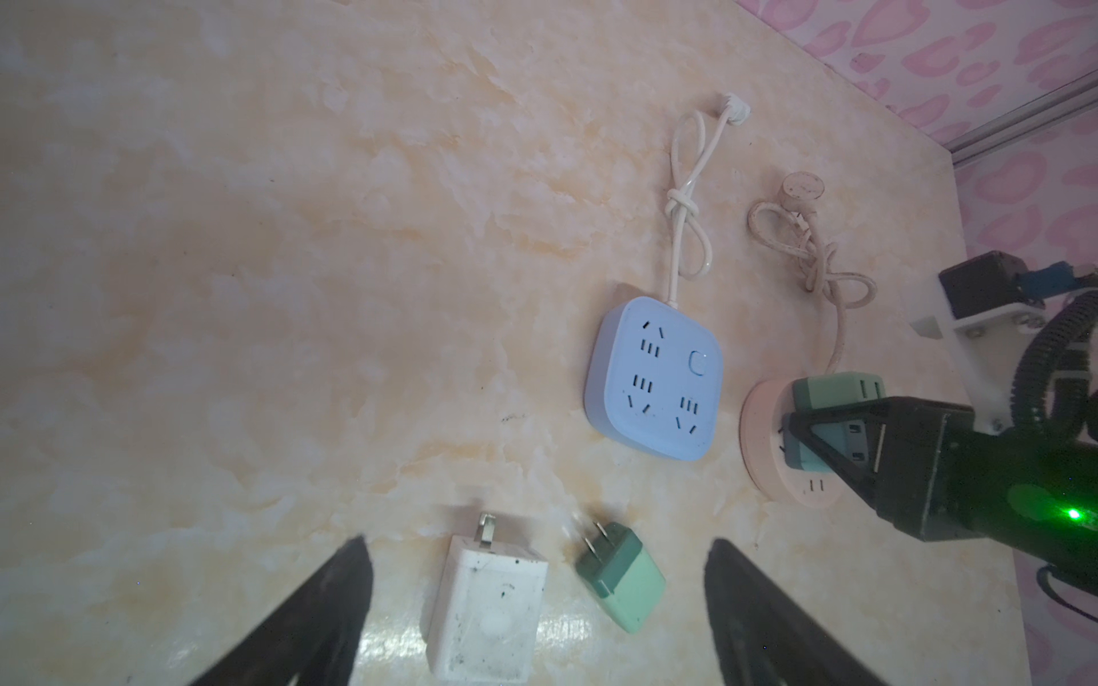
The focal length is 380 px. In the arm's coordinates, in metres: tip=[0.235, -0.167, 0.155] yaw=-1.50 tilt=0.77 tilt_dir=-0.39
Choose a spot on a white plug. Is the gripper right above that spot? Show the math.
White plug: pixel (486, 606)
Spot straight below the gripper: (430, 487)
Error right in the image ≈ 0.027 m
Error up in the image ≈ -0.054 m
Image right, in the arm's axes = (cos(yaw), sin(yaw)) = (cos(-1.50), sin(-1.50)) = (0.071, -0.997)
Image up, in the arm's axes = (-sin(yaw), cos(yaw)) = (0.997, 0.071)
Move = error right × image right + error up × image up = 0.027 × (0.071, -0.997) + (-0.054) × (0.997, 0.071) = (-0.052, -0.031) m
Goal = tip + move = (0.235, -0.167) + (-0.052, -0.031) = (0.183, -0.198) m
Length of the move = √((-0.052)² + (-0.031)²) = 0.061 m
Lined up (within 0.02 m)? 0.061 ≥ 0.02, so no
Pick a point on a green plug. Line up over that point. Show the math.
Green plug: pixel (621, 579)
Spot straight below the gripper: (430, 487)
Error right in the image ≈ 0.114 m
Error up in the image ≈ -0.054 m
Image right, in the arm's axes = (cos(yaw), sin(yaw)) = (cos(-1.50), sin(-1.50)) = (0.071, -0.997)
Image up, in the arm's axes = (-sin(yaw), cos(yaw)) = (0.997, 0.071)
Move = error right × image right + error up × image up = 0.114 × (0.071, -0.997) + (-0.054) × (0.997, 0.071) = (-0.046, -0.117) m
Goal = tip + move = (0.235, -0.167) + (-0.046, -0.117) = (0.189, -0.284) m
Length of the move = √((-0.046)² + (-0.117)²) = 0.126 m
Lined up before the move (within 0.02 m)? 0.126 ≥ 0.02, so no
